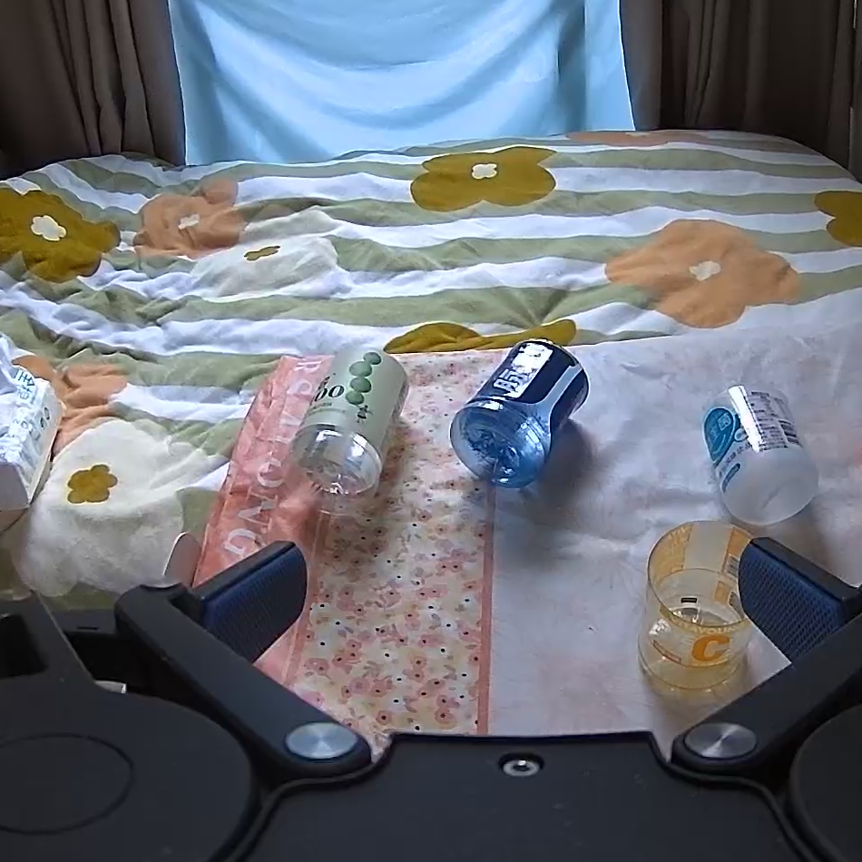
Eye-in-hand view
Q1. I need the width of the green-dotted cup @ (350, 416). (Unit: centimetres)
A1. Roughly 5.5 cm

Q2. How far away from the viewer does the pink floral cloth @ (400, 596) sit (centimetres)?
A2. Roughly 38.2 cm

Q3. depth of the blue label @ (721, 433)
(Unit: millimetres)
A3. Roughly 411 mm

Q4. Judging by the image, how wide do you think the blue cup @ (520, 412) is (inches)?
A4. Roughly 2.2 in

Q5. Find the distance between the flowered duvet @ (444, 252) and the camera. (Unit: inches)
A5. Roughly 40.9 in

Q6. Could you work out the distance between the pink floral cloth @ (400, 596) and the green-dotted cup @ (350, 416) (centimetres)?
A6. Roughly 11.6 cm

